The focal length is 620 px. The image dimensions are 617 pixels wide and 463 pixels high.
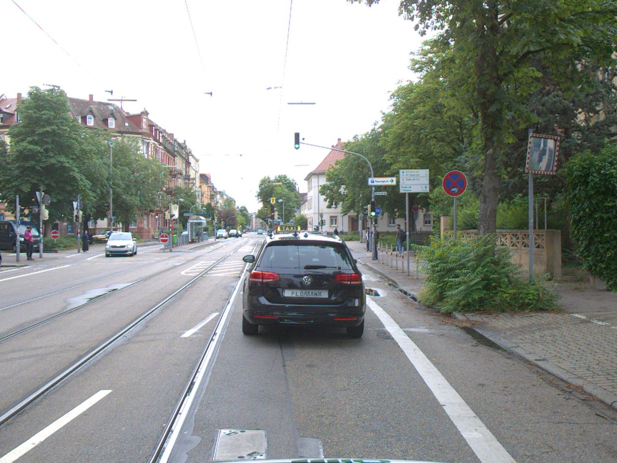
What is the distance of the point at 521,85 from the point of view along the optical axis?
15388 mm

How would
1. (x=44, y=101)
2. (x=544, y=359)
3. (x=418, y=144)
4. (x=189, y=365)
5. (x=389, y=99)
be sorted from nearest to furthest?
(x=189, y=365) → (x=544, y=359) → (x=418, y=144) → (x=389, y=99) → (x=44, y=101)

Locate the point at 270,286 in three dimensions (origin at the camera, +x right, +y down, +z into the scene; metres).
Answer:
(-0.49, 0.68, 8.09)

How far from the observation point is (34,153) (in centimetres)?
5068

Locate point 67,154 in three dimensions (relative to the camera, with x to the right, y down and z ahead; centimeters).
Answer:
(-2057, -630, 5314)

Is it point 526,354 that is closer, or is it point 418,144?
point 526,354

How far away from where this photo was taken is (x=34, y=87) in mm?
52284

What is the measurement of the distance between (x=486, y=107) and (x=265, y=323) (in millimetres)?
7260

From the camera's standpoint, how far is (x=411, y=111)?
1601 inches

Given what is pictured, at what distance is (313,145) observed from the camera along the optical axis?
3332 cm

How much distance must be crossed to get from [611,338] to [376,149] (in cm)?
4241

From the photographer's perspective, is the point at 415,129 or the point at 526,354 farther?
the point at 415,129

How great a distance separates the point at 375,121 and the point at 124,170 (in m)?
31.2

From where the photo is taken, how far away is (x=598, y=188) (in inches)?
560

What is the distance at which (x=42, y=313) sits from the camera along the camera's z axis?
38.3 feet

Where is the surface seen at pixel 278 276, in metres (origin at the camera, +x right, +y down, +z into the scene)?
(-0.39, 0.56, 8.10)

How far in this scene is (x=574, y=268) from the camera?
17.7 metres

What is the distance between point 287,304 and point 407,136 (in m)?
33.6

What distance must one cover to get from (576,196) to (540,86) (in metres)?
3.57

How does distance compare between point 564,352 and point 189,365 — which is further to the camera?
point 564,352

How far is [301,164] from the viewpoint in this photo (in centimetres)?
6804

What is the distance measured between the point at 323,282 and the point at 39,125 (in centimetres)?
5057

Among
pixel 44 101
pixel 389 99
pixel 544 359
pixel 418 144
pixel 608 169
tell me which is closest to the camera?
pixel 544 359
